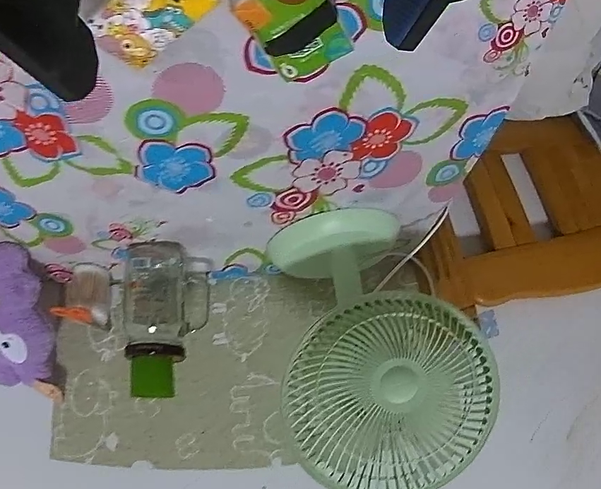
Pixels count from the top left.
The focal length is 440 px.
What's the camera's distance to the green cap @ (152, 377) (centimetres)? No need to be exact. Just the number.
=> 45
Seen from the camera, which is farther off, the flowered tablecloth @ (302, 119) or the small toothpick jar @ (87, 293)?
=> small toothpick jar
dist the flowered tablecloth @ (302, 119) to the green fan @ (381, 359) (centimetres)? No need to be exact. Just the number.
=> 22
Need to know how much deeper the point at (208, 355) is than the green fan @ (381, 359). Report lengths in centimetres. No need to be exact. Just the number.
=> 21
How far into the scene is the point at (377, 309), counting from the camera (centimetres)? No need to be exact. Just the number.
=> 43
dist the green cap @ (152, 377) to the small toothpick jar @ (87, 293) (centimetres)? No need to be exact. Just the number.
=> 16
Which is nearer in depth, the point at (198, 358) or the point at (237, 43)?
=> point at (237, 43)
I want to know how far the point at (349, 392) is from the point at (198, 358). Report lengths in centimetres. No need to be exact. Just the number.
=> 29
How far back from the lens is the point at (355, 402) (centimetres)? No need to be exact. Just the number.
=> 37
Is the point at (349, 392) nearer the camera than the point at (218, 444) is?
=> Yes
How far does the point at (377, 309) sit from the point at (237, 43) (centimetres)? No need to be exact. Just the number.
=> 28
